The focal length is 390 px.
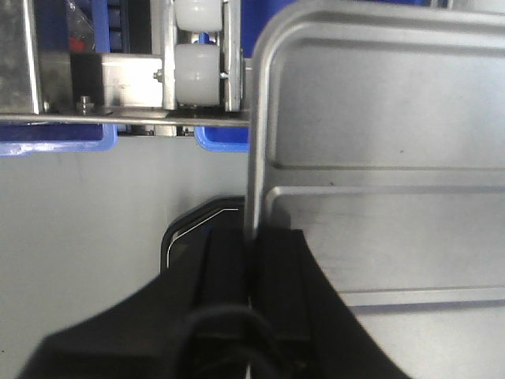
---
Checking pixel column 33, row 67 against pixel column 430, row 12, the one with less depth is pixel column 430, row 12.
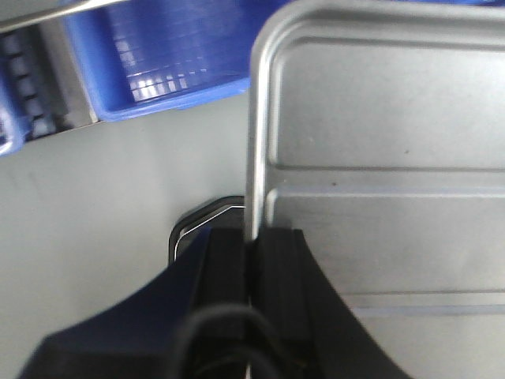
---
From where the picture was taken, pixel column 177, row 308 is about three inches away.
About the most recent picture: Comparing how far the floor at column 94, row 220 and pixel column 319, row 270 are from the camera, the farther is the floor at column 94, row 220.
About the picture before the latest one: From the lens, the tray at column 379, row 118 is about five inches away.
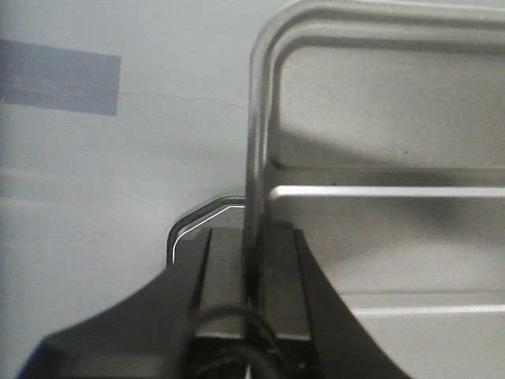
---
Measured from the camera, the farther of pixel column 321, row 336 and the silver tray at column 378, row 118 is the silver tray at column 378, row 118.
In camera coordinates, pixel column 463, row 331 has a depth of seven inches.
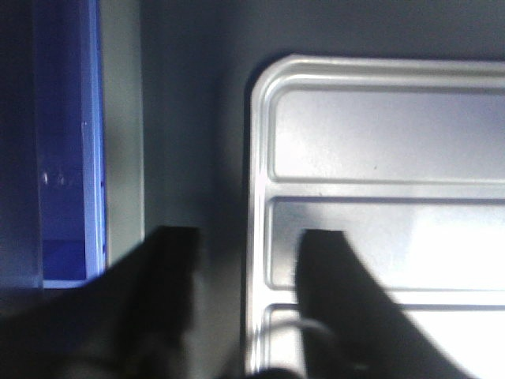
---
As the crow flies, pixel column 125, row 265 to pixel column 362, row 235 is four inches.
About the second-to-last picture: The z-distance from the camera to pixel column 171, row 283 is three inches.
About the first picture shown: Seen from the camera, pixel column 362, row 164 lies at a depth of five inches.
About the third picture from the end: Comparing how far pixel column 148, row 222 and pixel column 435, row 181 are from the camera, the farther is pixel column 148, row 222.
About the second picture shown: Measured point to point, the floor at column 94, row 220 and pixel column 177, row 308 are thirty-five inches apart.
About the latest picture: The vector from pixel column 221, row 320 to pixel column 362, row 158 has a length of four inches.
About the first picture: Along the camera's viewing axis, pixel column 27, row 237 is thirty-five inches out.
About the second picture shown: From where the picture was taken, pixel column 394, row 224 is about five inches away.
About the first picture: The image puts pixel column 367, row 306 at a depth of six inches.
